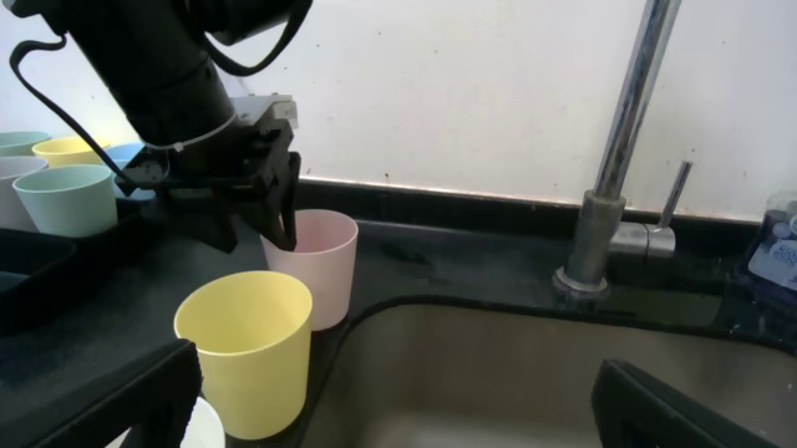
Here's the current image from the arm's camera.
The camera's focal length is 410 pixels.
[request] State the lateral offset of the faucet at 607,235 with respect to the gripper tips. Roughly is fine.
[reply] Roughly 19cm right for the faucet at 607,235.
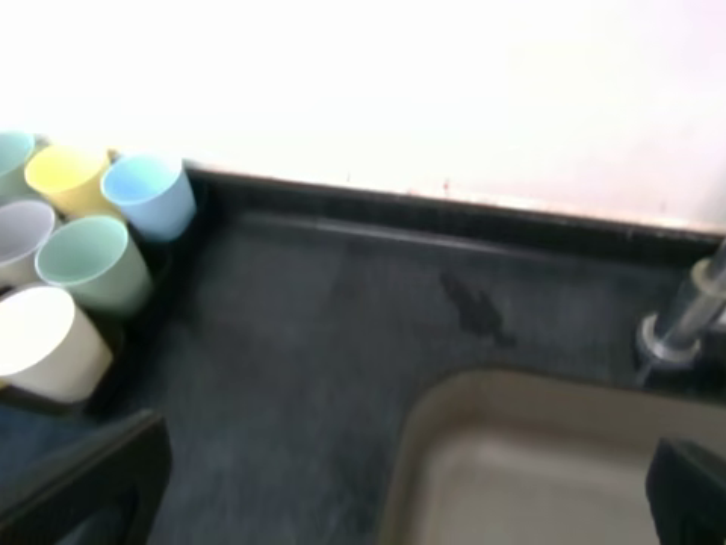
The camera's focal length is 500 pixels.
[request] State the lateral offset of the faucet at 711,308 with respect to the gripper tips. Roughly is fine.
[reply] Roughly 23cm right for the faucet at 711,308.
